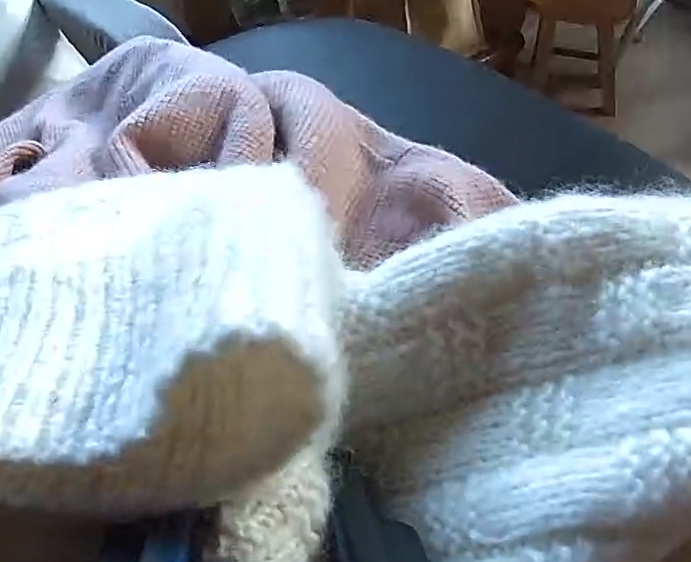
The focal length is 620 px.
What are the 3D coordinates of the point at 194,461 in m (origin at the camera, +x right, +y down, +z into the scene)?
(-0.022, 0.027, 0.086)

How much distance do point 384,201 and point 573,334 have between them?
0.19 m

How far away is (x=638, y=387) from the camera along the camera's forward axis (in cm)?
9.3

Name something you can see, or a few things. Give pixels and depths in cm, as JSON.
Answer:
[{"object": "pink knit garment", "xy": [185, 117], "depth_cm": 29.0}, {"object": "cream sweater", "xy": [84, 348], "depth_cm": 9.4}]

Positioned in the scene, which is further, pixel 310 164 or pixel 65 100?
pixel 65 100

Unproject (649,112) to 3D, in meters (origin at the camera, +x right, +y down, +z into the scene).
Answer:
(0.694, -0.382, 1.234)

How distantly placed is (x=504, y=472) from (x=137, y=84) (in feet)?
1.15

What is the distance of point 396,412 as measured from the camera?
0.11 meters

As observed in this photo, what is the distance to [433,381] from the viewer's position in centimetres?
11.0

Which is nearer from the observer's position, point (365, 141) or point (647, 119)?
point (365, 141)

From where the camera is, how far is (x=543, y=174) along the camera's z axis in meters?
0.33

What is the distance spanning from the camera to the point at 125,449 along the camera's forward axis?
0.08 meters

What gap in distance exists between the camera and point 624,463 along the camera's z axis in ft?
0.28

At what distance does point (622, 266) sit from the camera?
10.2 cm

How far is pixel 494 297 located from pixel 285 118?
0.22 meters

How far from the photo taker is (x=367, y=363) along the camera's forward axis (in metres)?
0.11

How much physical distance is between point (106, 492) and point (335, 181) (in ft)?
0.73

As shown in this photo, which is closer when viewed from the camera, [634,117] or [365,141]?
[365,141]
